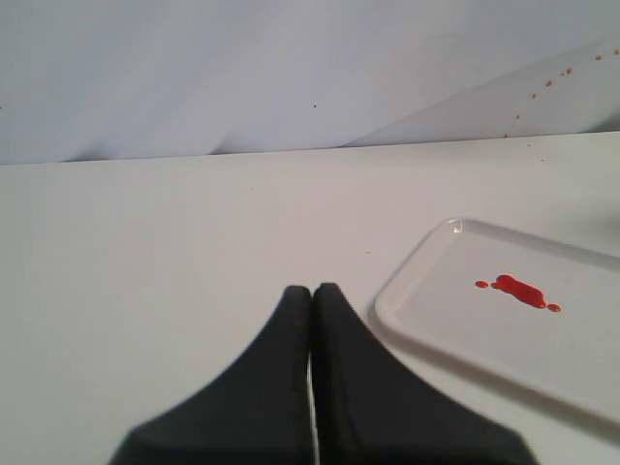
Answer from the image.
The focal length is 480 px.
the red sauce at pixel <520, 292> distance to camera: 16 inches
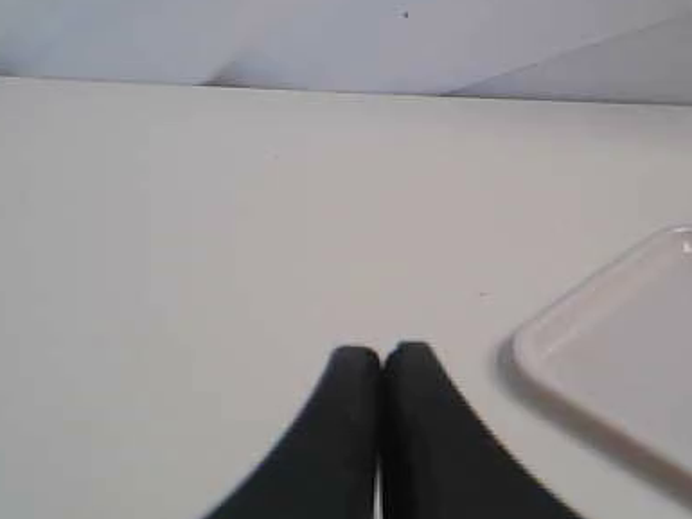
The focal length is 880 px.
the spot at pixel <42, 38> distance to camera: 30 inches
